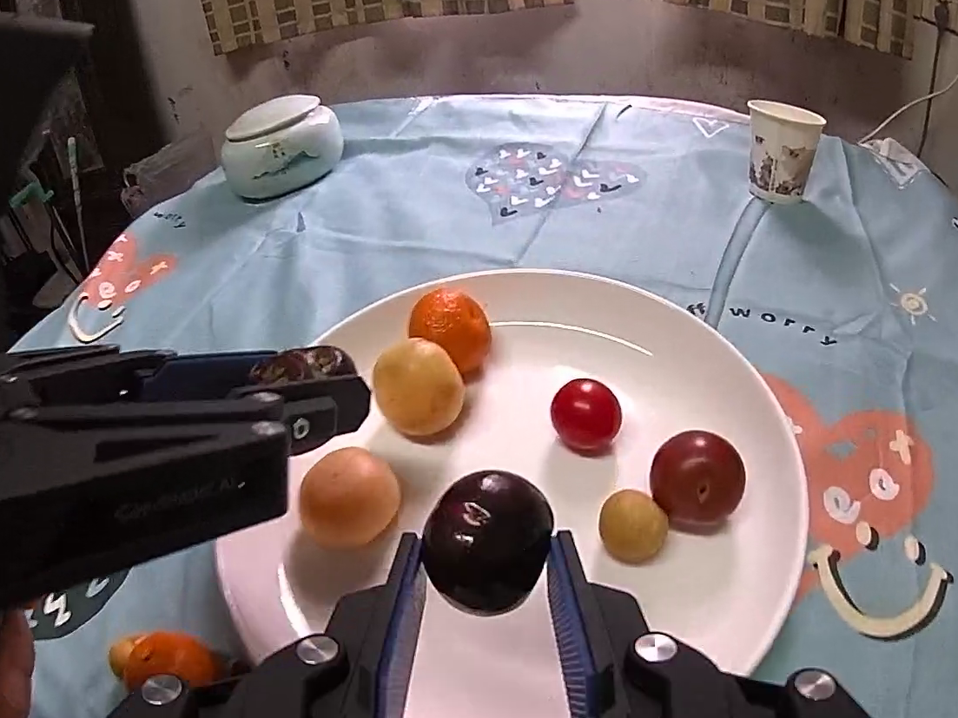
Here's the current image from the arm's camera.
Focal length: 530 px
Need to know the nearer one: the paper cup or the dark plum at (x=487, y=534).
dark plum

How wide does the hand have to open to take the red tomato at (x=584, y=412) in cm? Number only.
3

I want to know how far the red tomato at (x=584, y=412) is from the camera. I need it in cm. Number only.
23

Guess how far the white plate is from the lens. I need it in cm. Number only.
18

